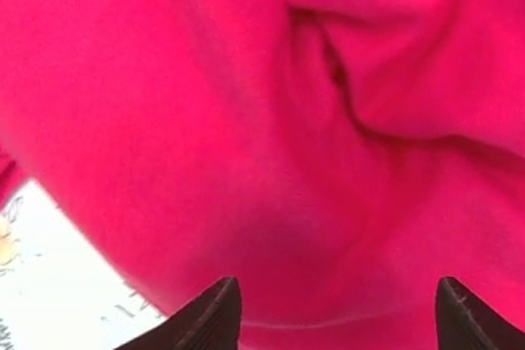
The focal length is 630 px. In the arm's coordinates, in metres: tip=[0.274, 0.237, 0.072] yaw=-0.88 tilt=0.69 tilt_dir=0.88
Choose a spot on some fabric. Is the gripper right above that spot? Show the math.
Fabric: at (333, 64)
Going straight down, the gripper lands at: (356, 254)
Gap right in the picture ≈ -0.007 m
Gap up in the picture ≈ 0.054 m
Picture right, in the arm's axes = (cos(yaw), sin(yaw)) = (cos(-0.88), sin(-0.88)) = (0.637, -0.771)
Picture up, in the arm's axes = (-sin(yaw), cos(yaw)) = (0.771, 0.637)
Move = gap right × picture right + gap up × picture up = -0.007 × (0.637, -0.771) + 0.054 × (0.771, 0.637) = (0.037, 0.040) m
Goal = tip + move = (0.274, 0.237) + (0.037, 0.040) = (0.311, 0.277) m
Length of the move = √(0.037² + 0.040²) = 0.054 m
Lined up (within 0.02 m)? 0.054 ≥ 0.02, so no
